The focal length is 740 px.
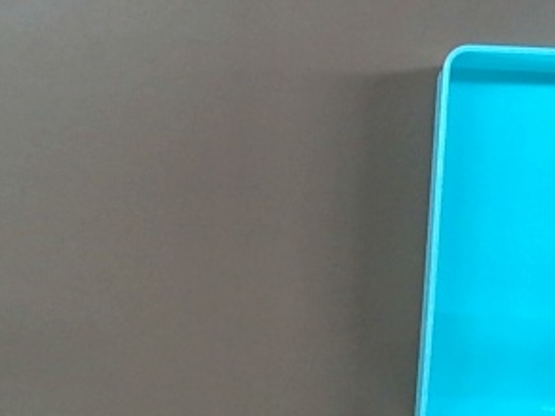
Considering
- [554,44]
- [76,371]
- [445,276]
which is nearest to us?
[554,44]

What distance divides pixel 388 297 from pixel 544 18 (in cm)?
24.1

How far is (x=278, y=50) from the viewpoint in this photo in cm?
54.9

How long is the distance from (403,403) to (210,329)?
16.7 cm

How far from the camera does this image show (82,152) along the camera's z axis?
0.576 meters

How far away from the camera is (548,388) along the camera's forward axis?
0.577 metres

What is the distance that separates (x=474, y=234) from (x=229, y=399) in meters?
0.238

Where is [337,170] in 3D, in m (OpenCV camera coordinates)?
(0.046, -0.029, 0.561)

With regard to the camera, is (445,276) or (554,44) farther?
(445,276)

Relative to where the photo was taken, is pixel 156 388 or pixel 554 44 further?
pixel 156 388

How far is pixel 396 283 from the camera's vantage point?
57.2 centimetres

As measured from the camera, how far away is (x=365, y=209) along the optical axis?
564mm

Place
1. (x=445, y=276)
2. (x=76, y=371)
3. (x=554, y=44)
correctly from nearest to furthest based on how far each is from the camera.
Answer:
(x=554, y=44) → (x=445, y=276) → (x=76, y=371)

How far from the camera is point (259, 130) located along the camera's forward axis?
22.08 inches

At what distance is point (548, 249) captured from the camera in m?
0.558

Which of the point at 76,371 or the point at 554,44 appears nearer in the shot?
the point at 554,44

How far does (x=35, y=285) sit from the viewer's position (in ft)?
1.962

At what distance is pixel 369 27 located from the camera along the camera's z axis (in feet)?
1.774

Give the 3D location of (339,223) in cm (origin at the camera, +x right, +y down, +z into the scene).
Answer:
(4.8, 1.2, 56.8)

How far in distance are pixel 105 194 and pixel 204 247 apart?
0.086m

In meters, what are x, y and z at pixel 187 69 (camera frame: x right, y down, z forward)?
(-0.067, -0.104, 0.558)

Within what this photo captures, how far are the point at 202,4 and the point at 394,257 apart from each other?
0.240 m

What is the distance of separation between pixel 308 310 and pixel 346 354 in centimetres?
4.7
